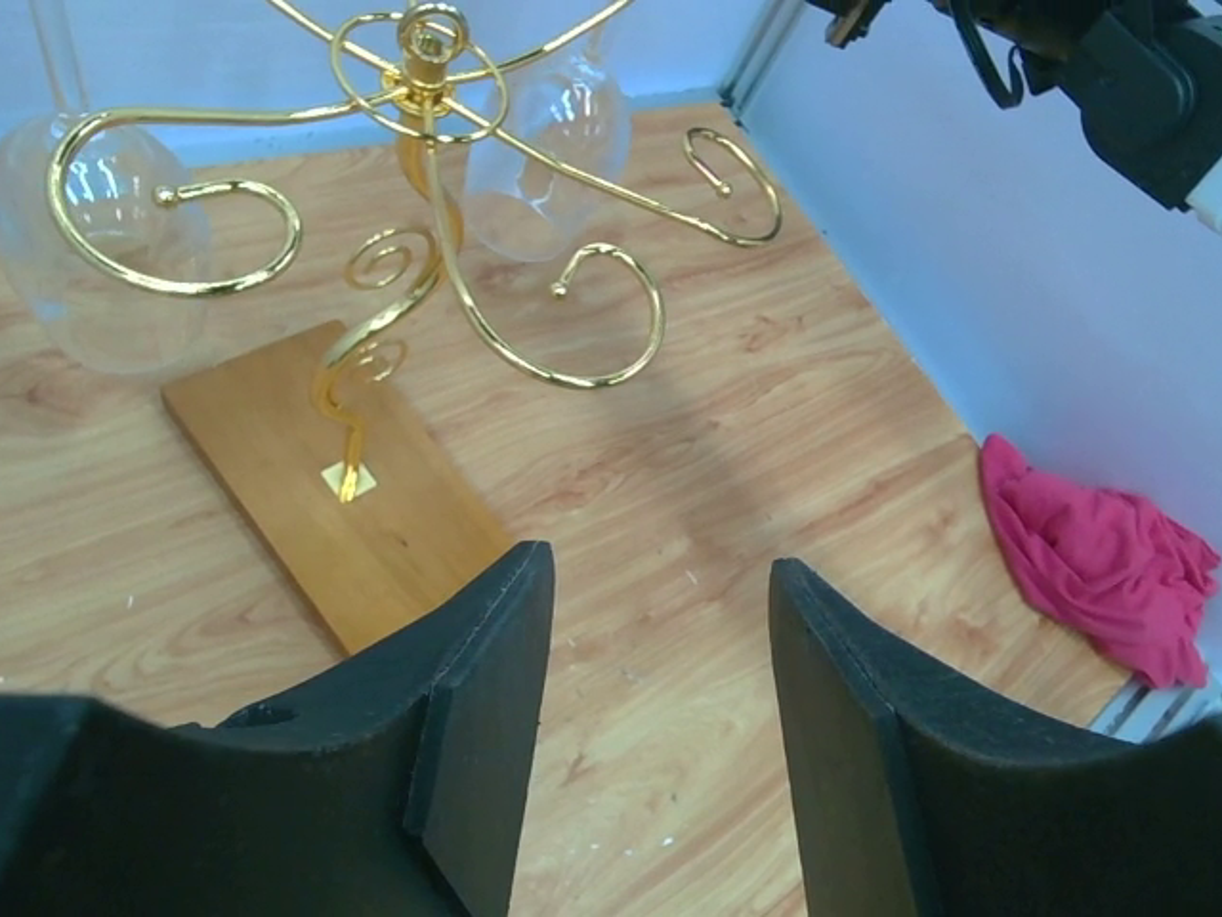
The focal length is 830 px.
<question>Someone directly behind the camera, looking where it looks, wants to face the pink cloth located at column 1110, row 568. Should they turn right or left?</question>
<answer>Right.</answer>
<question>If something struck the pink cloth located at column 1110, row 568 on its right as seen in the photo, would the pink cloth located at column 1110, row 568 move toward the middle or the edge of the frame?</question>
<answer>The middle.</answer>
